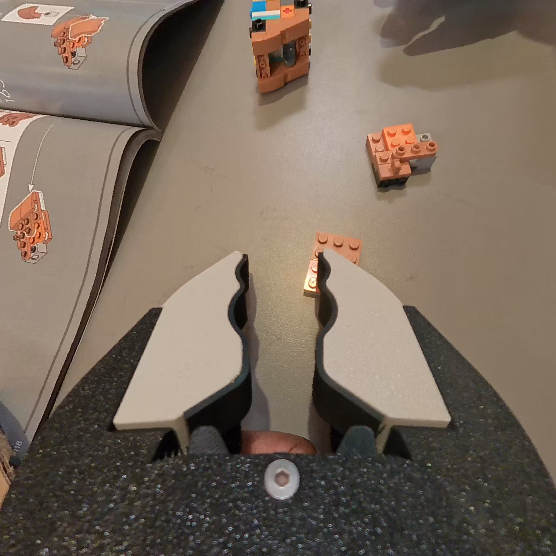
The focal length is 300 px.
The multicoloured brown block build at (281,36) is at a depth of 17 centimetres.
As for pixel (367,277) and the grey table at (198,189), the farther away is the grey table at (198,189).
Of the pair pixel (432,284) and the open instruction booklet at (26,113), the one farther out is the open instruction booklet at (26,113).
